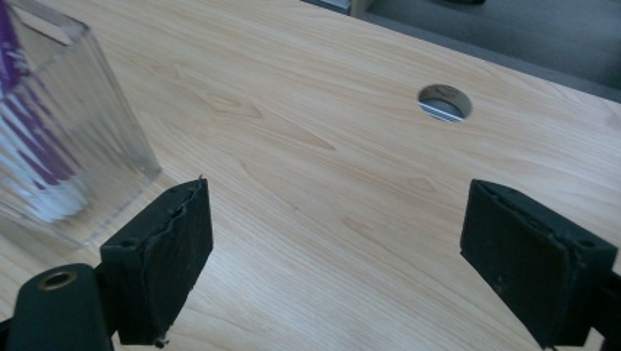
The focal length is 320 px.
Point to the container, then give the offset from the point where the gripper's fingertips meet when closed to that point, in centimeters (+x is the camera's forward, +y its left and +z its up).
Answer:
(66, 138), offset (5.2, 13.6, 2.6)

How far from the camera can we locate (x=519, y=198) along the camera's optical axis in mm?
77

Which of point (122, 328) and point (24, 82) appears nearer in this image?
point (122, 328)

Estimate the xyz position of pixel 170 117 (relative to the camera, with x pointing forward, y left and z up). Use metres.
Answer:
(0.278, 0.122, 0.051)

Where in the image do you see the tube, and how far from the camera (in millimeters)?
(22, 125), 144 millimeters

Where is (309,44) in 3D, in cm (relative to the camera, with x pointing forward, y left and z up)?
(34.0, 0.0, 14.0)

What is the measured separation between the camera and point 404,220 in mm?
227

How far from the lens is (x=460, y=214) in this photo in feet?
0.756

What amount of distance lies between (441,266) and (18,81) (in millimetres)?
279

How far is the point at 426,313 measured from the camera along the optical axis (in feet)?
0.629

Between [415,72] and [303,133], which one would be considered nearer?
[303,133]

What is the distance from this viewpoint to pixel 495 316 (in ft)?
0.629

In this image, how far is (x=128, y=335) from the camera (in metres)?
0.065

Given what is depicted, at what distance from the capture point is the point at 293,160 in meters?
0.255

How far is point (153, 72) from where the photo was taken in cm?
31.2

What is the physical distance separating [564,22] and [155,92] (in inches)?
72.05

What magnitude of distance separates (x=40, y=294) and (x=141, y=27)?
14.95 inches

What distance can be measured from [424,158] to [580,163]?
13.0cm

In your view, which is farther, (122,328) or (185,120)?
(185,120)
